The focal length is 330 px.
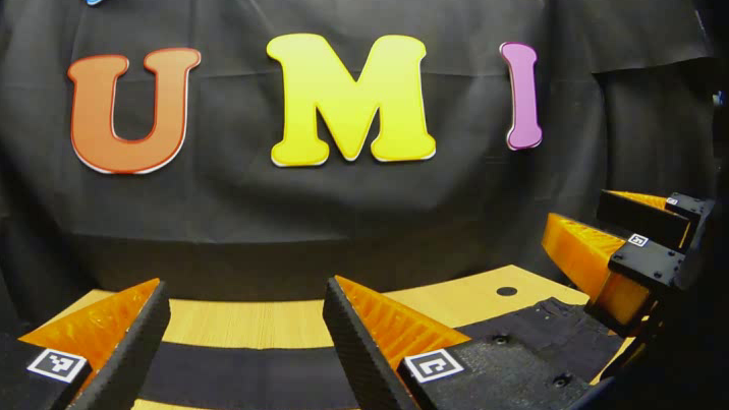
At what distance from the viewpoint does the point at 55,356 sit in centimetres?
5.1

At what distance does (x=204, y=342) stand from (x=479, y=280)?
76.0 centimetres

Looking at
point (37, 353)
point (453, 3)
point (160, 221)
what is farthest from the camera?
point (453, 3)

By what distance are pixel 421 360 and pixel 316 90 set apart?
2.107 feet

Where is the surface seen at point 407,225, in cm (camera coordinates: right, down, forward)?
(10.4, 5.6, 77.0)

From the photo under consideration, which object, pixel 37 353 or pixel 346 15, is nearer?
pixel 37 353

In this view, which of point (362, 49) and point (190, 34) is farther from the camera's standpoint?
point (362, 49)

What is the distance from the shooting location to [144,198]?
1.822 ft

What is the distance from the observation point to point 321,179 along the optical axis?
66.8cm

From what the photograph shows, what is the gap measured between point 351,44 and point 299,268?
0.58 meters

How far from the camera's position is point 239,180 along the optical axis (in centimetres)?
61.1

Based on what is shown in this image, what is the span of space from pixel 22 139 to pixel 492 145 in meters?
1.18

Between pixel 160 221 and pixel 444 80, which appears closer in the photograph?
pixel 160 221

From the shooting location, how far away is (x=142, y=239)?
569 mm

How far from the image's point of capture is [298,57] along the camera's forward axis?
1.991ft

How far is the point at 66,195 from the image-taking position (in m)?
0.49

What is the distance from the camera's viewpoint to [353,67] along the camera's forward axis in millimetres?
655

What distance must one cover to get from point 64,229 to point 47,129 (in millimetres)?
273

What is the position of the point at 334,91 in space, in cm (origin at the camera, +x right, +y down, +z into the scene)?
(-5.4, -26.9, 64.6)

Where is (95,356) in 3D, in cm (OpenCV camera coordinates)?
(-7.5, 6.1, 6.7)

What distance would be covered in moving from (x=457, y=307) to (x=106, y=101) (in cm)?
98.0

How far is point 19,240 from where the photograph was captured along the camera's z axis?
0.46 m

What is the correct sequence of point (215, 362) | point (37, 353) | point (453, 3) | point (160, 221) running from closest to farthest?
point (37, 353) → point (215, 362) → point (160, 221) → point (453, 3)
